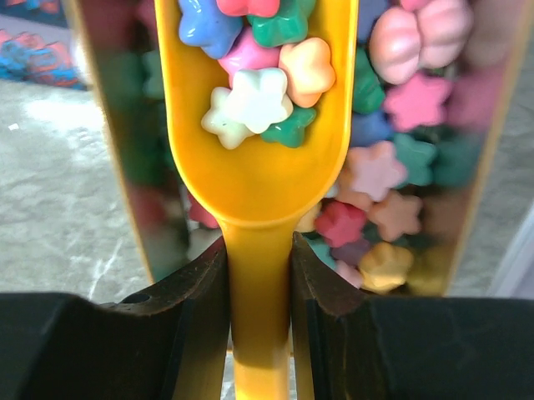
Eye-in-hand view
The gripper tips — how far from the yellow scoop at <259, 187>? It measures 3.8 centimeters.
